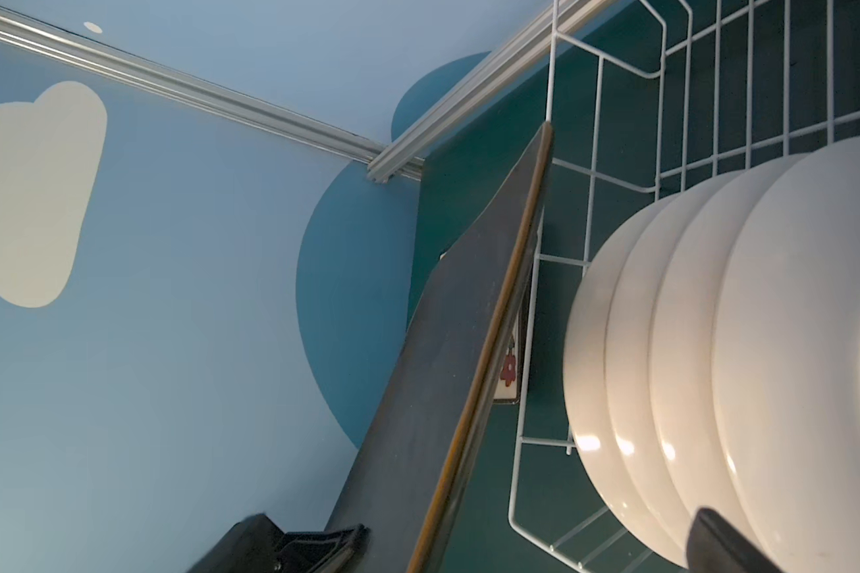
Viewed through the wrist-mounted camera, the dish rack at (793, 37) is displaced vertically from the gripper's boresight by 3.6 inches up.
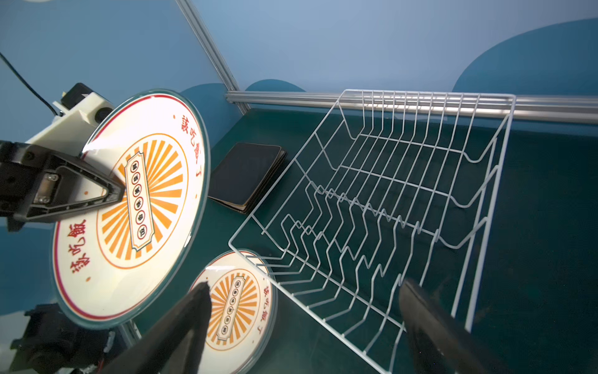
Viewed through the wrist-mounted camera, the printed round plate at (241, 292) is displaced vertically from the gripper's boresight by 11.8 inches down.
